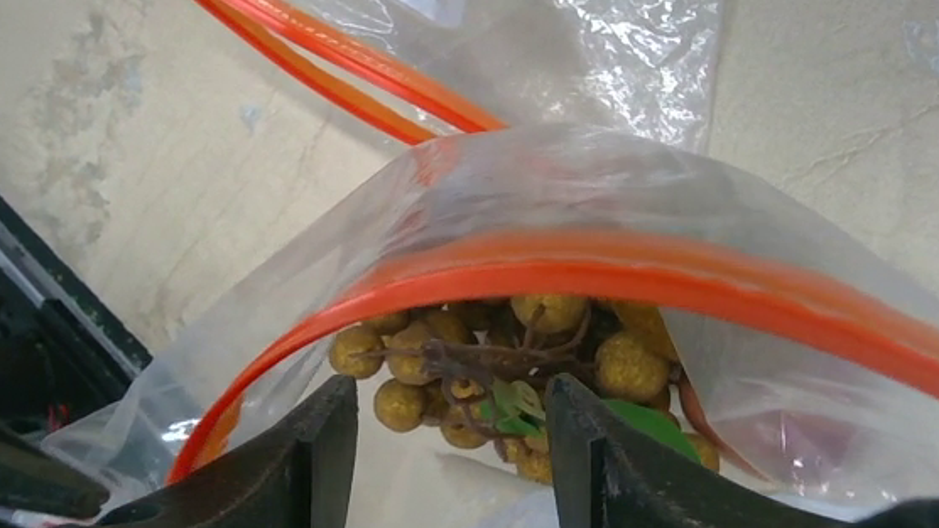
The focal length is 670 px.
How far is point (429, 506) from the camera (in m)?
0.356
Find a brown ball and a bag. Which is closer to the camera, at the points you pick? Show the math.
Brown ball: pixel (630, 373), depth ≈ 22.6 cm
Bag: pixel (495, 16), depth ≈ 30.6 cm
Compare the depths: 22.6 < 30.6
Closer: brown ball
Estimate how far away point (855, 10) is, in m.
0.240
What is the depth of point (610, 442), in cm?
10.0
